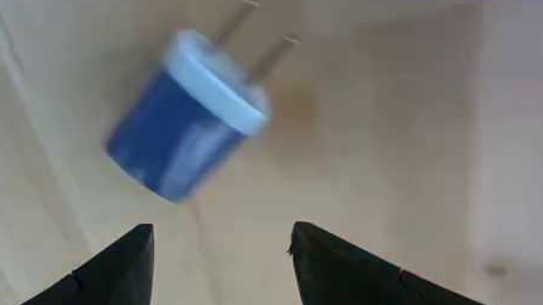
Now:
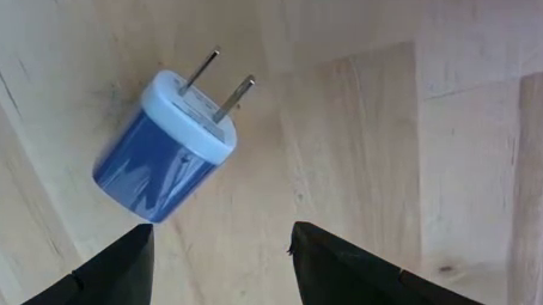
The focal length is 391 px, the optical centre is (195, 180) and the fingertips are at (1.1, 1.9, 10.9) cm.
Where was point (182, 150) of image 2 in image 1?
[207, 115]
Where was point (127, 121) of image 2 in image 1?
[146, 81]
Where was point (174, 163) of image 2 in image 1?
[197, 130]
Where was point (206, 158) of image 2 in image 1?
[234, 126]
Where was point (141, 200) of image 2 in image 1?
[159, 174]
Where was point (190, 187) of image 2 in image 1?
[215, 161]
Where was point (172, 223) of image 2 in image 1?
[191, 208]
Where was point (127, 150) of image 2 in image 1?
[144, 113]
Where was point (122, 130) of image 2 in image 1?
[140, 92]
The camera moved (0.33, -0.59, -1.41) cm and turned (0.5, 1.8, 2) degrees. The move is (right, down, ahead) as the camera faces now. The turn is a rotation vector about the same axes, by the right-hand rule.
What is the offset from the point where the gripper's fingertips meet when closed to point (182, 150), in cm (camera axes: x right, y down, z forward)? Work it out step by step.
Match in image 1: (207, 115)
Lens distortion: small
Without the rotation = (207, 115) rotated by (-0.5, -1.8, -2) degrees = (192, 118)
Shift in y = 118 − 150 = -32 px
Pixels from centre = 118 − 180 = -62 px
Depth = (focal length × move down − pixels from centre × move ahead) ÷ shift = (391 × (-0.59) − (-62) × (-1.41)) ÷ (-32) = (-230.69 − 87.42) ÷ (-32) = -318.11 ÷ (-32) = 9.9 cm
Right of the camera = (x − centre x) × depth ÷ focal length = (182 − 195) × 9.9 ÷ 391 = -0.3 cm
Down from the camera = (y − centre y) × depth ÷ focal length = (150 − 180) × 9.9 ÷ 391 = -0.8 cm
From the fingertips = (right, down, depth) − fingertips = (-0.3, -0.8, 9.9) − (1.1, 1.9, 10.9) = (-1.4, -2.7, -1.0) cm
Would closing now pinch that exact spot? no
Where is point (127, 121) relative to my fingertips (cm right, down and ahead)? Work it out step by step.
Match in image 1: (146, 81)
Lens distortion: small
Without the rotation = (146, 81) rotated by (-0.5, -1.8, -2) degrees = (130, 86)
Shift in y = 86 − 121 = -35 px
Pixels from centre = 86 − 180 = -94 px
Depth = (focal length × move down − pixels from centre × move ahead) ÷ shift = (391 × (-0.59) − (-94) × (-1.41)) ÷ (-35) = (-230.69 − 132.54) ÷ (-35) = -363.23 ÷ (-35) = 10.4 cm
Right of the camera = (x − centre x) × depth ÷ focal length = (127 − 195) × 10.4 ÷ 391 = -1.8 cm
Down from the camera = (y − centre y) × depth ÷ focal length = (121 − 180) × 10.4 ÷ 391 = -1.6 cm
From the fingertips = (right, down, depth) − fingertips = (-1.8, -1.6, 10.4) − (1.1, 1.9, 10.9) = (-2.9, -3.5, -0.5) cm
Would closing now pinch that exact spot? no
